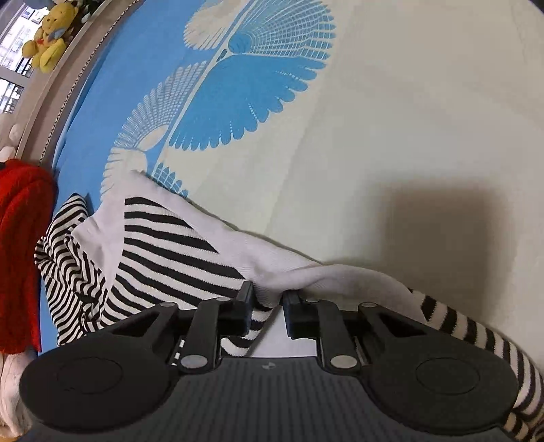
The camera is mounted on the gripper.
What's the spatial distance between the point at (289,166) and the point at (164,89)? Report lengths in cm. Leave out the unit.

24.1

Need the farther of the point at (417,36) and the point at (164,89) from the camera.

point at (164,89)

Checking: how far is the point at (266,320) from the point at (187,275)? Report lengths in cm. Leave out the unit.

7.8

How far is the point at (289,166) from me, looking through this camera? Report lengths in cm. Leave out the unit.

18.4

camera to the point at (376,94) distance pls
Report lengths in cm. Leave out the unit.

16.0

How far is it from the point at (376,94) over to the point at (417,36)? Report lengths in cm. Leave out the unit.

8.4

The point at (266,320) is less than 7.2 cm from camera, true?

No

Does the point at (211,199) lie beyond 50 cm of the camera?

No

